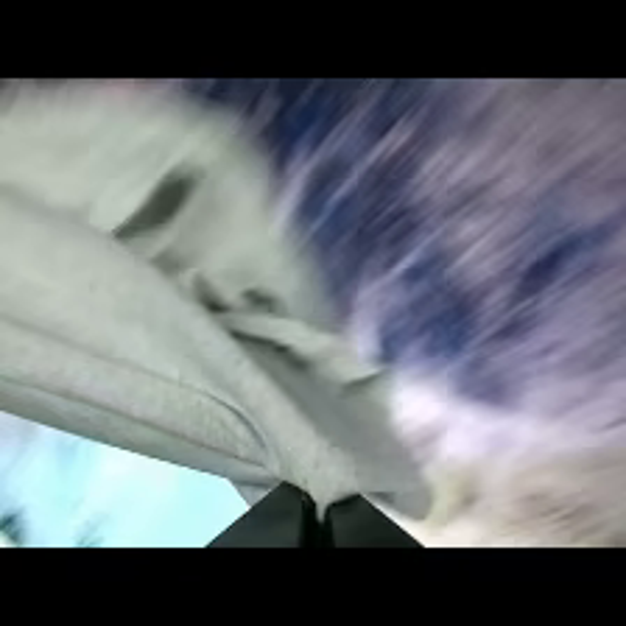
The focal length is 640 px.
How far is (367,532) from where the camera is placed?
0.144 metres

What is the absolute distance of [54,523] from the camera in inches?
19.26

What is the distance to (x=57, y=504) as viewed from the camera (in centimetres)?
49.3

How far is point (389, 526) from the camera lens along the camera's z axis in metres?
0.147

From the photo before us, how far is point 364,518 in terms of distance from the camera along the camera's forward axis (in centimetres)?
15.2
